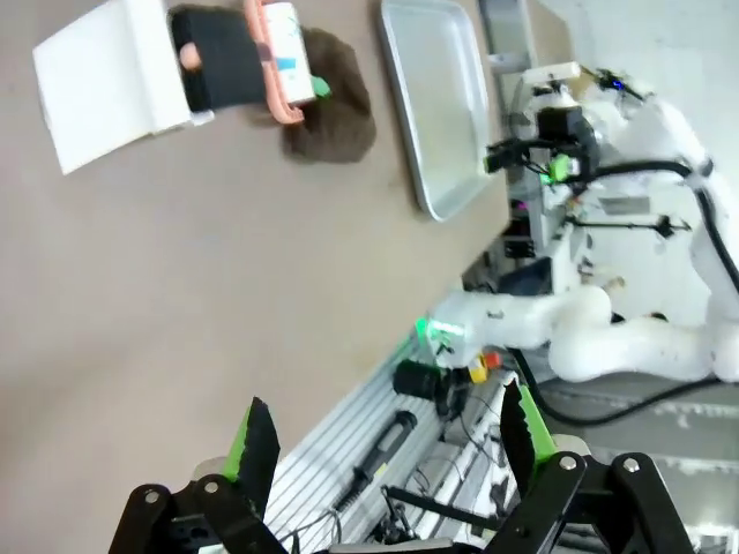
hey which is further back, the cloth at pixel (x=329, y=109) or the table at pixel (x=173, y=289)
=> the cloth
Does the spot at pixel (x=213, y=155) or the spot at pixel (x=517, y=221) sit farther from the camera?
=> the spot at pixel (x=517, y=221)
Depth estimate for the spot at pixel (x=627, y=349), please.
=> 66.5 centimetres
